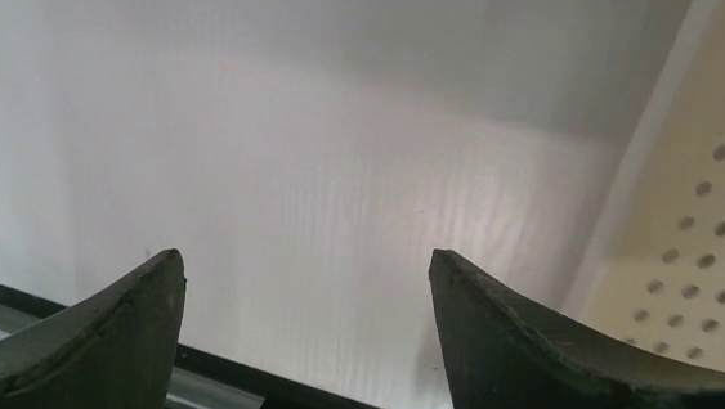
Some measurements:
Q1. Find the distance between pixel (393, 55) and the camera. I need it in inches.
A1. 7.7

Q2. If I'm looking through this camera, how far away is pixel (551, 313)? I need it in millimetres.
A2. 103

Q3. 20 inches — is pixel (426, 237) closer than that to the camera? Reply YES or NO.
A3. YES

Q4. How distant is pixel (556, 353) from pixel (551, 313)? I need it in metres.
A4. 0.022

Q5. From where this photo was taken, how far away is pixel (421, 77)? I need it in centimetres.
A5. 19.6

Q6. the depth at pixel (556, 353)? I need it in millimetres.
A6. 82

